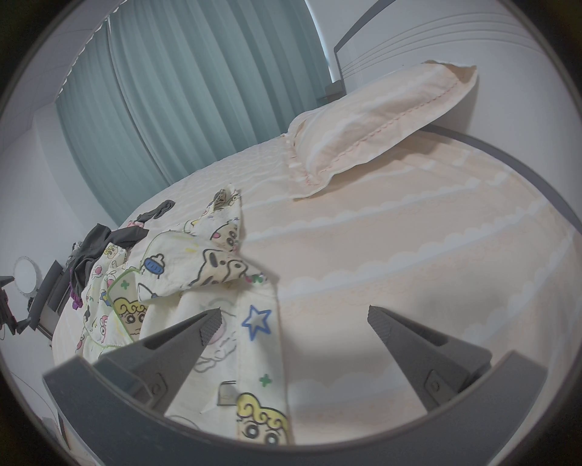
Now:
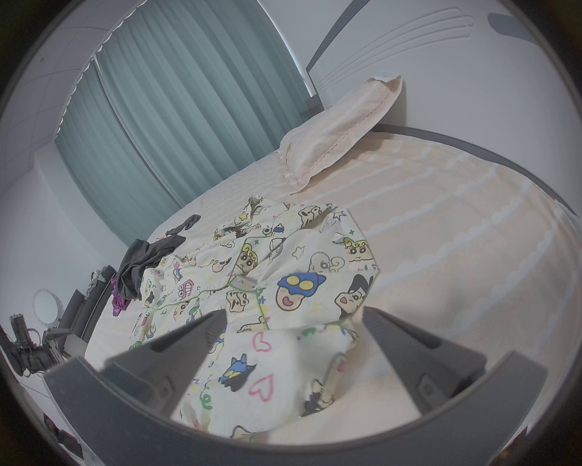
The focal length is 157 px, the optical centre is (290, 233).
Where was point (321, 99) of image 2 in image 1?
[345, 85]
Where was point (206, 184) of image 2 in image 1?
[199, 163]
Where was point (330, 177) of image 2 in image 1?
[364, 182]
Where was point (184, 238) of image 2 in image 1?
[146, 232]
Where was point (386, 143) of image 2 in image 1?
[442, 148]
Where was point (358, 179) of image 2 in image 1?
[418, 198]
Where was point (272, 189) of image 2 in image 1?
[266, 183]
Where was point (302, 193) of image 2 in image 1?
[313, 200]
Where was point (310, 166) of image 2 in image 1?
[333, 156]
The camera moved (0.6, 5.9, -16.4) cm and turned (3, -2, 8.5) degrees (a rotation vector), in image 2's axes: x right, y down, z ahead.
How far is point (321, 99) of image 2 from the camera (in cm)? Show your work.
Same point in image 1: (345, 85)
Lens distortion: too large to triangulate
Depth by eye: about 87.3 cm
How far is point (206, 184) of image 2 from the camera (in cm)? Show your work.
Same point in image 1: (199, 163)
Lens distortion: too large to triangulate
Depth by eye: about 150.2 cm
